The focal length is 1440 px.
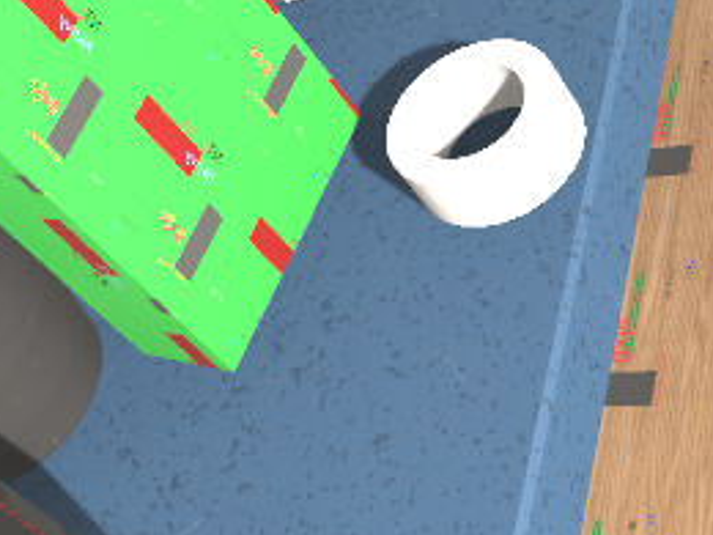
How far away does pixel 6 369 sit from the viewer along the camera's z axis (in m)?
0.394

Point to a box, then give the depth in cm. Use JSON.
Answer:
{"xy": [42, 12], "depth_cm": 33.9}

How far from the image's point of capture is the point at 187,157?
0.383 metres

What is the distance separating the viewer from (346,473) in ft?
1.207

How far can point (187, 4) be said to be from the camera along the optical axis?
1.238ft

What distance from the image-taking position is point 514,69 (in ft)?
1.282
